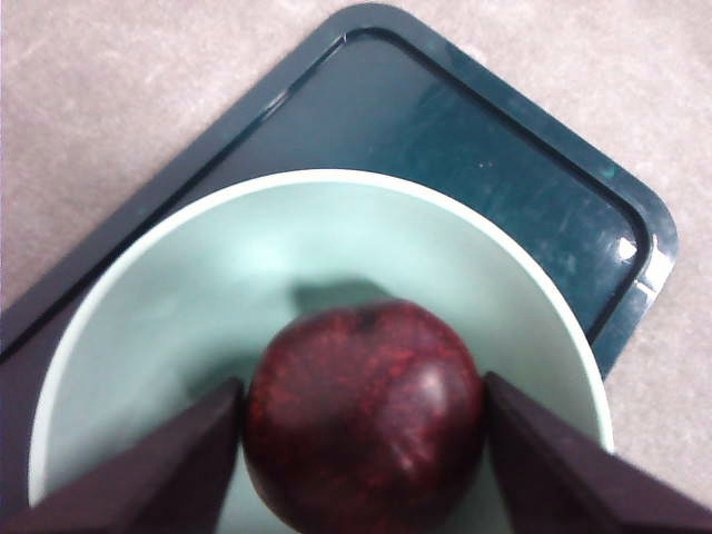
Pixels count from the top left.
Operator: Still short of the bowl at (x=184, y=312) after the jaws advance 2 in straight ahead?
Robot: no
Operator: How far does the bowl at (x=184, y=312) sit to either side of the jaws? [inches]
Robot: 2.0 in to the left
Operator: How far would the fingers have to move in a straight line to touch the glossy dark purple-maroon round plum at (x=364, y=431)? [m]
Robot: 0.027 m
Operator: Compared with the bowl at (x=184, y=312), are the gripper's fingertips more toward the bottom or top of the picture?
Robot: bottom
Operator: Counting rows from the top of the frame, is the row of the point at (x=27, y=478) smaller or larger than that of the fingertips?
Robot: larger
